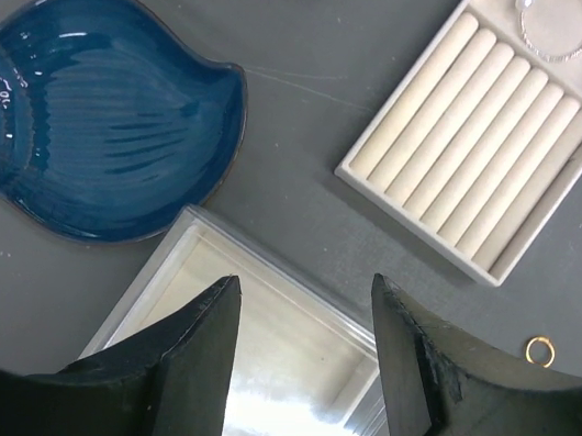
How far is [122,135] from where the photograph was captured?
11.43 inches

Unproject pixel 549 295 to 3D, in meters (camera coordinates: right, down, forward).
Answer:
(0.191, 0.057, 0.307)

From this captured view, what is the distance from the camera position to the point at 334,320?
0.824 feet

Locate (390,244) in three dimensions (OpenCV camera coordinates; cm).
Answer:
(7.1, 1.9, 30.5)

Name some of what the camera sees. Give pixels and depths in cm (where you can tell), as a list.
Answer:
- silver hoop [559, 19]
- blue leaf-shaped dish [87, 111]: 28.9 cm
- pale wooden box [273, 331]: 25.8 cm

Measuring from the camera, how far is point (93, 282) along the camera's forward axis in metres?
0.297

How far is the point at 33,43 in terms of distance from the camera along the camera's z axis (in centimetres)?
27.6

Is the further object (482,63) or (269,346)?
(482,63)

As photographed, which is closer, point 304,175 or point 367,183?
point 367,183

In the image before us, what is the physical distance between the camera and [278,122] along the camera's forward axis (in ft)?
1.001

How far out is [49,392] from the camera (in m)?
0.043

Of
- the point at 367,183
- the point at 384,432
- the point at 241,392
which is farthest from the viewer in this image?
the point at 384,432

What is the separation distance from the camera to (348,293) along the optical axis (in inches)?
11.91

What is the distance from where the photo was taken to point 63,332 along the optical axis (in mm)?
295

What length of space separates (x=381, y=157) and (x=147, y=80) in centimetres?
16.4

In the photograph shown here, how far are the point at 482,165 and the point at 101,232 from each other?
257mm

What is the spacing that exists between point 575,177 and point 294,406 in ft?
0.777

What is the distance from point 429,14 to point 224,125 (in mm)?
171
